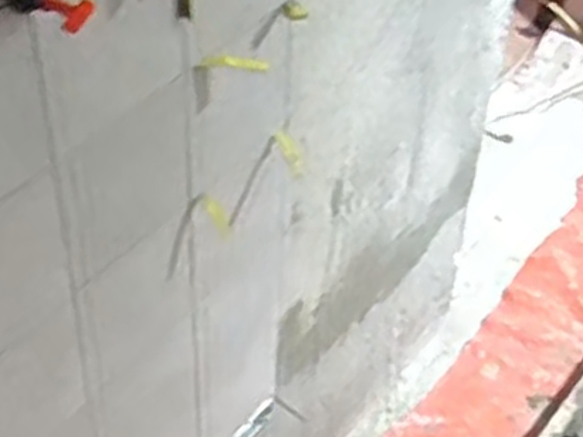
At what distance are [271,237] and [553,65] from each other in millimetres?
1569

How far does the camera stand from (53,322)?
87.0cm

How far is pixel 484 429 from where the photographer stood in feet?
6.050

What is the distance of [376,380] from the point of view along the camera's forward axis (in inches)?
70.25

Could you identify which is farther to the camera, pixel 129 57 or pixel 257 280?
pixel 257 280

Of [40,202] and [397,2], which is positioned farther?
[397,2]

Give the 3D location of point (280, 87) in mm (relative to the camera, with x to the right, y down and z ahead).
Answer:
(-11, -129, 1007)

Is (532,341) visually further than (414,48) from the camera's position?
Yes

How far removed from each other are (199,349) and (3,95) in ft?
1.679

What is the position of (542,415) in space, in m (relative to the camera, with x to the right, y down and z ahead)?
(0.440, 0.344, 1.871)

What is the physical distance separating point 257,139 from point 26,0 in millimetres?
387

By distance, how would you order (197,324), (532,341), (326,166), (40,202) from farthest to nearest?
(532,341) > (326,166) > (197,324) > (40,202)

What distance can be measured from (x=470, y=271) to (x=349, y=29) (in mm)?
1069

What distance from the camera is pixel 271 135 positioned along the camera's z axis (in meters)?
1.031

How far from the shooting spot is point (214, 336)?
115.4 cm

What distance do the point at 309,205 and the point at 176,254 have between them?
0.899 ft

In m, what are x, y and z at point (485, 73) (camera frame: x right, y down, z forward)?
(0.288, -0.216, 1.537)

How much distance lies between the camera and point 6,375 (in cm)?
85.5

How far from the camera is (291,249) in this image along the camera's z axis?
124.2 centimetres

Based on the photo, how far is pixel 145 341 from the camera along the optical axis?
1.033 metres

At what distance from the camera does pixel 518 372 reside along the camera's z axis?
6.298 feet

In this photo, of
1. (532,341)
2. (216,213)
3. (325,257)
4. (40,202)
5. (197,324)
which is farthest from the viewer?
(532,341)

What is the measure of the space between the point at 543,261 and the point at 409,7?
41.03 inches
